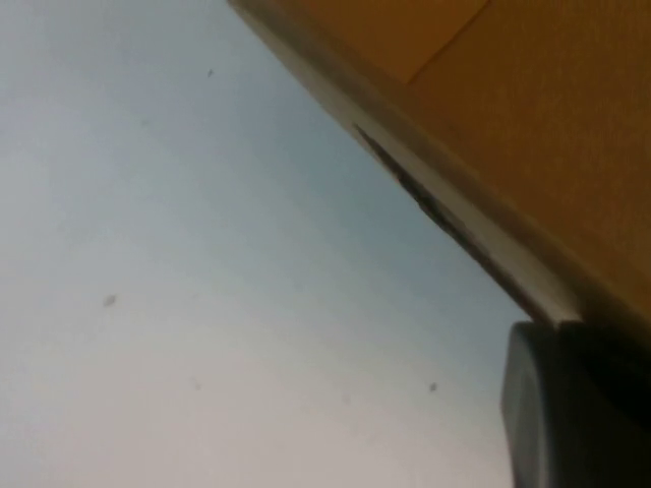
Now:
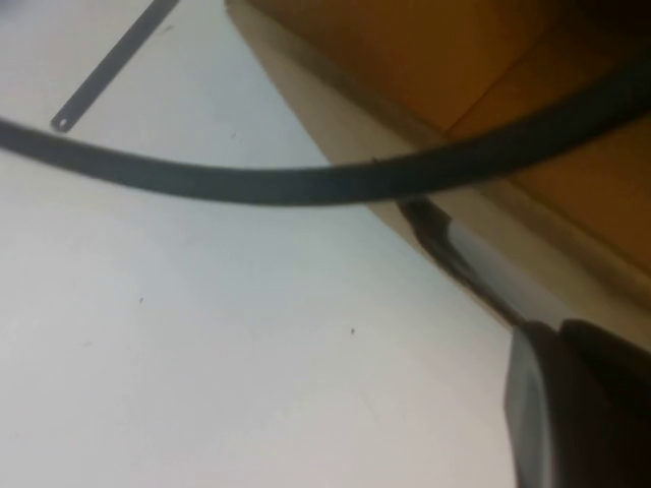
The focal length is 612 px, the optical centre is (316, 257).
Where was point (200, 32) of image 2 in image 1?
out of view
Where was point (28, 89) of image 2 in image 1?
out of view
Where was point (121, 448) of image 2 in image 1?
[193, 232]
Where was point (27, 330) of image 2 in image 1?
[61, 112]
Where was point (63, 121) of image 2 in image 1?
out of view
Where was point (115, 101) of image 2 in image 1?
out of view
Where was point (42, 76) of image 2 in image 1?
out of view
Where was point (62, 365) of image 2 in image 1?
[110, 148]
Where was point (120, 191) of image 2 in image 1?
out of view
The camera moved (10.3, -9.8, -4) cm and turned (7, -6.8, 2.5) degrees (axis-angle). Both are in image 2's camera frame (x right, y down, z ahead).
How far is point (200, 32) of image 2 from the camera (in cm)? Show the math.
Same point in image 1: out of view, so can't triangulate
Estimated depth ≈ 58.7 cm
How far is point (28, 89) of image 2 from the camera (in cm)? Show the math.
Same point in image 1: out of view, so can't triangulate
Estimated depth ≈ 62.5 cm
